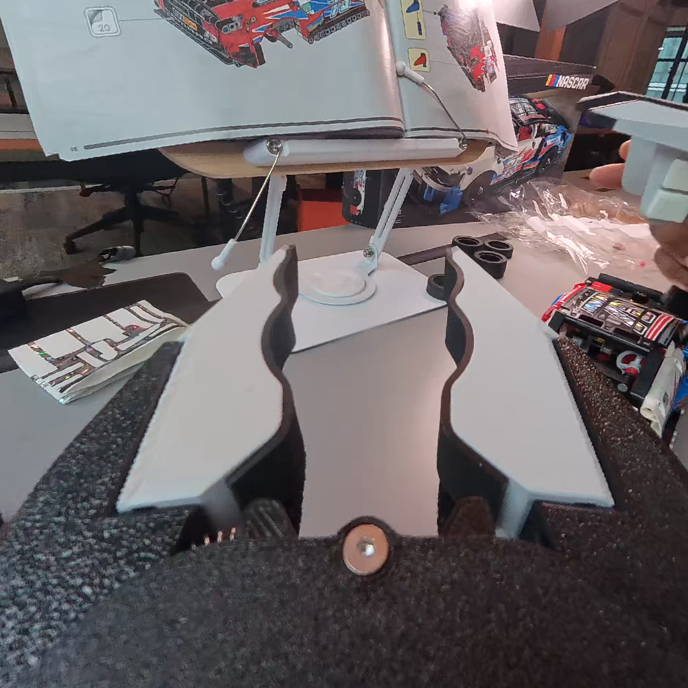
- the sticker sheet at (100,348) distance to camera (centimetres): 33
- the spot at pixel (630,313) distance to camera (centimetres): 28
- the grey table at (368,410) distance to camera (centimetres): 30
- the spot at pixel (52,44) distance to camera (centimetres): 22
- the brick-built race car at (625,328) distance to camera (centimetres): 26
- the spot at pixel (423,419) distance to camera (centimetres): 29
